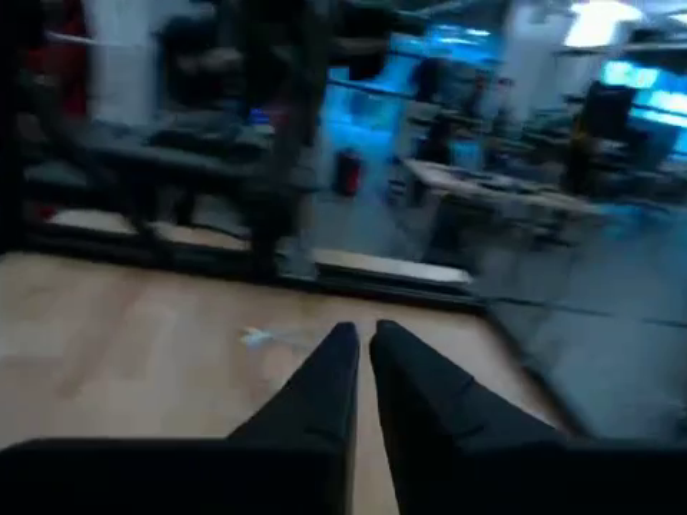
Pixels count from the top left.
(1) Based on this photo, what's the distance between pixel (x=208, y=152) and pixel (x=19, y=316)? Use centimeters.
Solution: Estimated: 57 cm.
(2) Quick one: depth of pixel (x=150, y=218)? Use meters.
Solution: Estimated at 0.89 m.
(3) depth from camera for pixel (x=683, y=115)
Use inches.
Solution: Approximately 173 in.
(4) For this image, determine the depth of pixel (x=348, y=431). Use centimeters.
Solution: Its depth is about 6 cm.
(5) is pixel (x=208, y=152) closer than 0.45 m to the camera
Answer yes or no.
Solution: no
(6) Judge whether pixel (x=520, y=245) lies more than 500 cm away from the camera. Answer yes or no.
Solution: no
